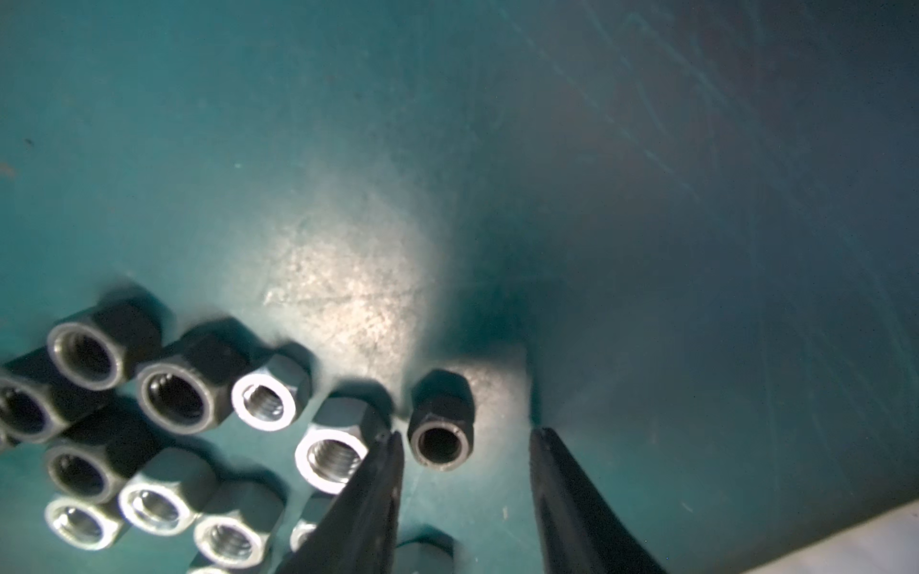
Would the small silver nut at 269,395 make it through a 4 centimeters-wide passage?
yes
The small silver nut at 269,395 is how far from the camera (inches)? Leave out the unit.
3.9
